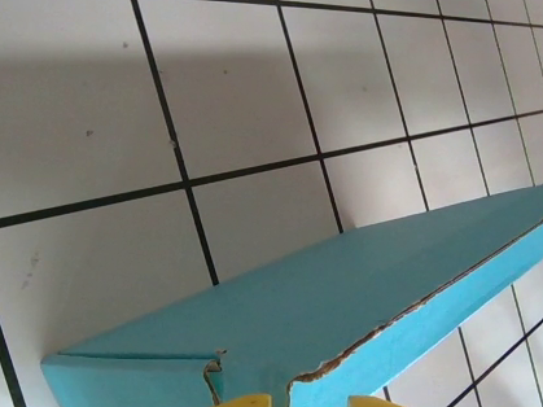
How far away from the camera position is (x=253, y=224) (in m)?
0.285

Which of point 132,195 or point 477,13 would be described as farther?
point 477,13

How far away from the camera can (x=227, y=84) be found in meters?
0.292

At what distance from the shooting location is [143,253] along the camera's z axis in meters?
0.242

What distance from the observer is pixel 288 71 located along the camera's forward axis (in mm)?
324

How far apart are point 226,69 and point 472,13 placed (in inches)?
12.58

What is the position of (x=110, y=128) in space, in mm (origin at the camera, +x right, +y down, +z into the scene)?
(-74, -34, 244)

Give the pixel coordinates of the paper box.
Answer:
[316, 320]

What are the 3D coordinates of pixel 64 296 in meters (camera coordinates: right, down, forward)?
(-0.086, 0.039, 0.217)

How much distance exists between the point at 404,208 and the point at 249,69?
15.5cm

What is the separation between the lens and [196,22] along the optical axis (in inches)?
11.31

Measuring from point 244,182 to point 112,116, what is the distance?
7.8cm

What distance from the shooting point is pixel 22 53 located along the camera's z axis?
22.7 cm

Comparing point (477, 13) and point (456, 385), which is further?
point (477, 13)

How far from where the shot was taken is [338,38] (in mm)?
362

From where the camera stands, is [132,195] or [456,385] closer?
[132,195]

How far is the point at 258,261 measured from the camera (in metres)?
0.282

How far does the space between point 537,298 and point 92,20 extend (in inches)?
17.73
